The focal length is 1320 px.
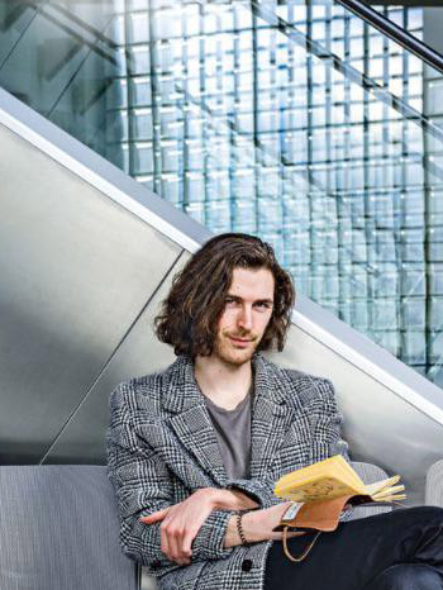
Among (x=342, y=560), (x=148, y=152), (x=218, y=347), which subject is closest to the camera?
(x=342, y=560)

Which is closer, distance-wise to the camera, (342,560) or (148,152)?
(342,560)

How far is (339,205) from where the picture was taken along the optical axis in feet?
12.5

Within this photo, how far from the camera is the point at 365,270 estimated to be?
374cm

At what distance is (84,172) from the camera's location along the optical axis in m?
3.64

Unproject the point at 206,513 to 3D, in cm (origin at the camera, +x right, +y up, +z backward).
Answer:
(-3, -48, -285)

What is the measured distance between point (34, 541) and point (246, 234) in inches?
36.7

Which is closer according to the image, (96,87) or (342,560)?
(342,560)

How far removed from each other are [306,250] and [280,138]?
1.16 ft

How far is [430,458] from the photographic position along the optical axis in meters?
3.47

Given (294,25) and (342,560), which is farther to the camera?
(294,25)

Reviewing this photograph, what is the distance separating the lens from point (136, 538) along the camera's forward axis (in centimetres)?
297

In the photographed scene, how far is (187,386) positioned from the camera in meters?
3.13

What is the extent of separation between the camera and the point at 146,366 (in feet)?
11.8

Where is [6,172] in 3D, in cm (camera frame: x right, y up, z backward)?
(-60, 34, -367)

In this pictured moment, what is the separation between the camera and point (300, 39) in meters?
3.90

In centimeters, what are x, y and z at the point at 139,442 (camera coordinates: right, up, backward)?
(-19, -35, -308)

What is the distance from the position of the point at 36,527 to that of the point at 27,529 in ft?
0.08

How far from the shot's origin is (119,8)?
383 cm

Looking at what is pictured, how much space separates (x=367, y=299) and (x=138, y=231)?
0.67 m

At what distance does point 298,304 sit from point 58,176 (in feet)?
2.46

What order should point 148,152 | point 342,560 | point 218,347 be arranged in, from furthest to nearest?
point 148,152
point 218,347
point 342,560

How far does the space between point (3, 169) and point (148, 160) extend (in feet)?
1.35
